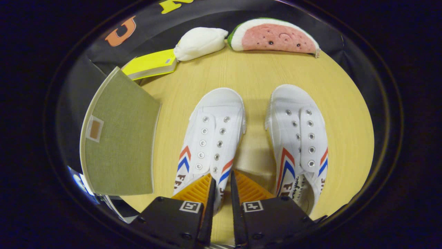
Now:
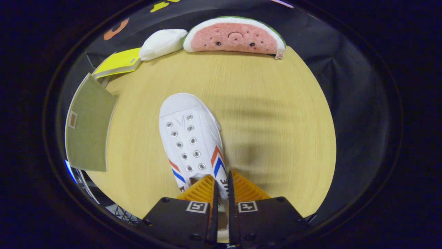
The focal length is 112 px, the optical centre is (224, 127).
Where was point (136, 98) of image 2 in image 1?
[189, 97]
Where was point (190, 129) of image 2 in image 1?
[310, 122]
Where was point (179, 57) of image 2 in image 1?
[225, 56]
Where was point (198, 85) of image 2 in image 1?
[272, 81]
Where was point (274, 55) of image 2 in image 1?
[313, 54]
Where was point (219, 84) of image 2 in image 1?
[291, 81]
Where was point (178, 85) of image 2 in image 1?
[248, 82]
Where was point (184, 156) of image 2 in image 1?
[310, 150]
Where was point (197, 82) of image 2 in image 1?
[269, 79]
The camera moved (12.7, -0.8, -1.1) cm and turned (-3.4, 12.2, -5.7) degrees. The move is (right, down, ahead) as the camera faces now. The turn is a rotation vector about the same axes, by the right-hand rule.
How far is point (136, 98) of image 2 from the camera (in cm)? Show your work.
Same point in image 1: (189, 97)
Lens distortion: too large to triangulate
Estimated depth ≈ 22.7 cm
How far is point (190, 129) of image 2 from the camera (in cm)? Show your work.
Same point in image 1: (310, 122)
Lens distortion: too large to triangulate
Estimated depth ≈ 14.0 cm
